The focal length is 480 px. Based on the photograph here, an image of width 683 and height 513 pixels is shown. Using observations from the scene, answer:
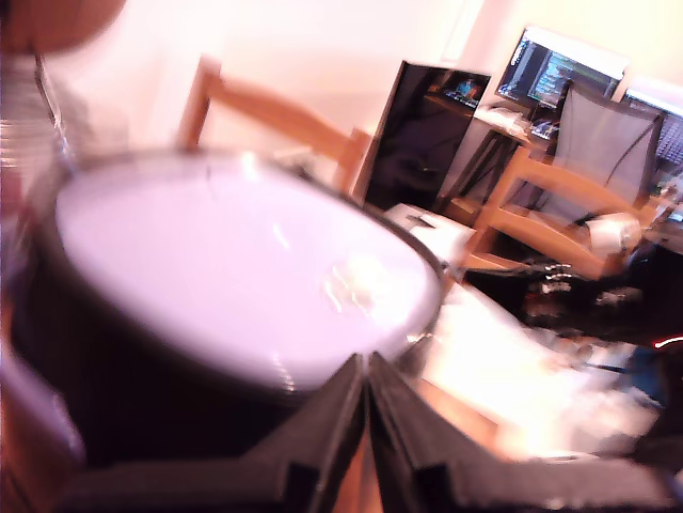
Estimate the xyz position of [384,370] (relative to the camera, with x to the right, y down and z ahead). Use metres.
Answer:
(0.010, 0.028, 0.117)

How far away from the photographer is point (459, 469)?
0.06 meters

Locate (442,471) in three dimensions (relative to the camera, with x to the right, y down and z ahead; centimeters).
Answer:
(1.2, 2.7, 6.0)

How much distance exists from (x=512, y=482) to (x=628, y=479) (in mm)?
13

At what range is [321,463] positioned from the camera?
0.08m

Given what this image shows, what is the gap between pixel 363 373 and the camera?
11.7 cm

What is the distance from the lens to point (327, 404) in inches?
3.93

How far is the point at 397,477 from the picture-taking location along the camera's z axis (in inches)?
3.48

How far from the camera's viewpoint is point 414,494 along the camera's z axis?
0.07 metres

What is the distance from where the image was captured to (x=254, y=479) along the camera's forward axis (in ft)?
0.18

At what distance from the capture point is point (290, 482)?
0.06m
